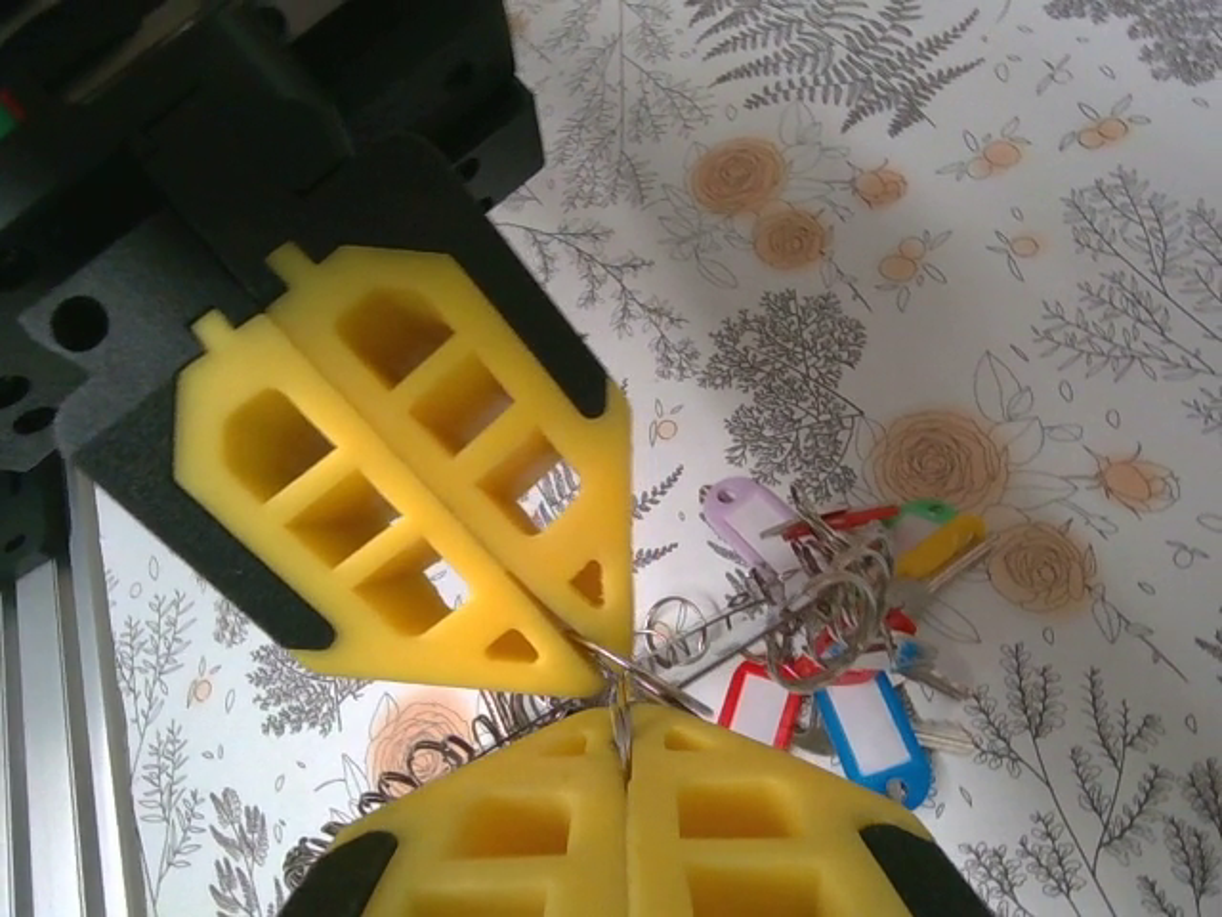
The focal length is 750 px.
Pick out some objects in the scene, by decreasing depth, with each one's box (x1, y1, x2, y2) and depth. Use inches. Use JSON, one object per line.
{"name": "purple key tag", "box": [703, 478, 798, 573], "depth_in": 9.9}
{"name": "green key tag", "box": [886, 499, 959, 554], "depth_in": 9.2}
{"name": "red key tag", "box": [718, 661, 804, 751], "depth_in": 8.9}
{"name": "yellow key tag", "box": [895, 514, 985, 581], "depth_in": 8.9}
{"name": "silver key", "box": [790, 697, 836, 757], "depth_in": 8.6}
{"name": "silver key", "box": [899, 665, 974, 701], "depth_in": 8.5}
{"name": "blue key tag", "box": [813, 672, 934, 810], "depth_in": 8.4}
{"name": "silver key", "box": [913, 720, 976, 755], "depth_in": 8.2}

